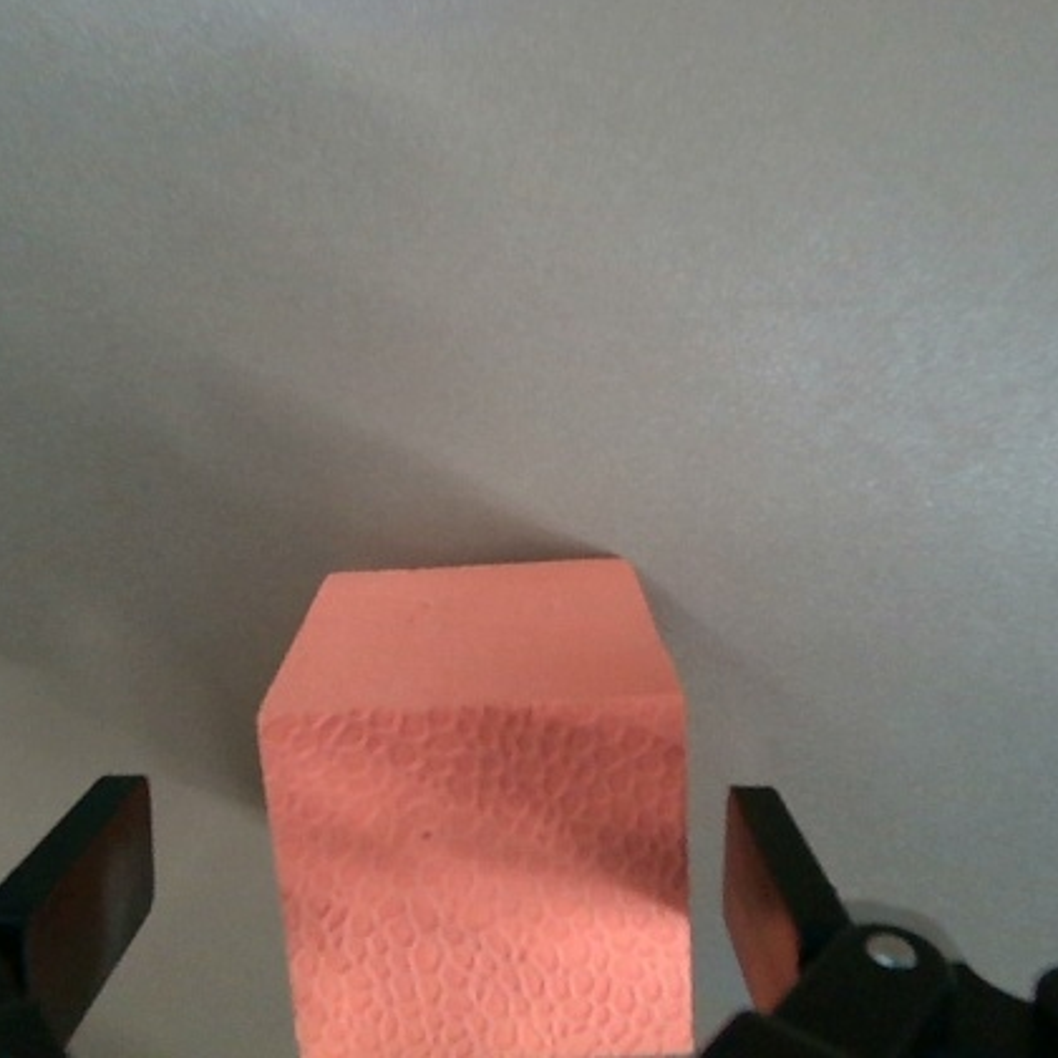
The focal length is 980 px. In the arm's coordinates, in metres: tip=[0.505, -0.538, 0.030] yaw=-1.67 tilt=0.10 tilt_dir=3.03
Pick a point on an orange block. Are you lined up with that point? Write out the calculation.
Orange block: pixel (474, 807)
Where the gripper would land: (440, 833)
Error right in the picture ≈ 0.007 m
Error up in the picture ≈ 0.022 m
Picture right, in the arm's axes = (cos(yaw), sin(yaw)) = (cos(-1.67), sin(-1.67)) = (-0.099, -0.995)
Picture up, in the arm's axes = (-sin(yaw), cos(yaw)) = (0.995, -0.099)
Move = error right × picture right + error up × picture up = 0.007 × (-0.099, -0.995) + 0.022 × (0.995, -0.099) = (0.021, -0.009) m
Goal = tip + move = (0.505, -0.538) + (0.021, -0.009) = (0.526, -0.547) m
Distance to move = √(0.021² + (-0.009)²) = 0.023 m
Lined up (within 0.02 m)? 0.023 ≥ 0.02, so no
